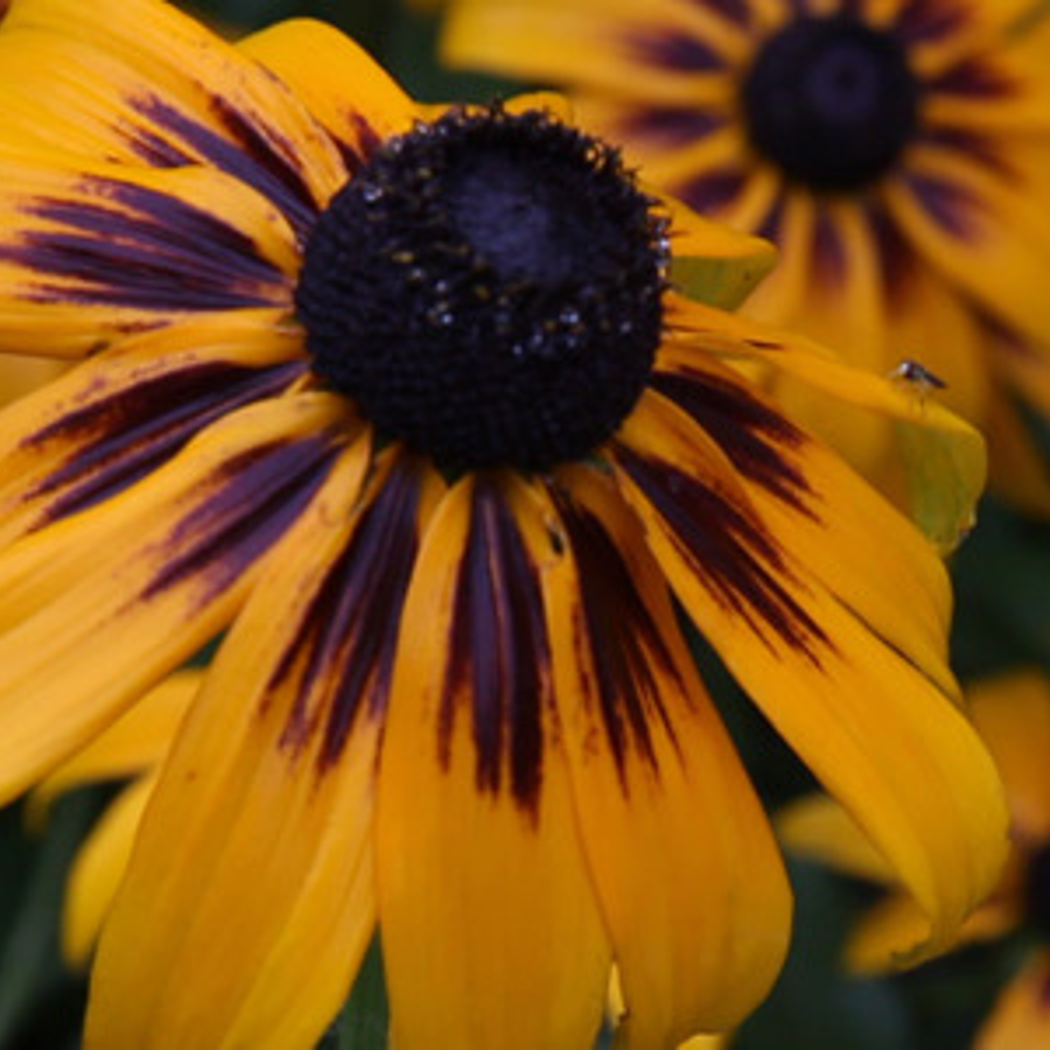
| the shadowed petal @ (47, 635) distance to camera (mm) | 215 |
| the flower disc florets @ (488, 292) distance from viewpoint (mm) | 228 |
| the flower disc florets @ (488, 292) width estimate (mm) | 20 |
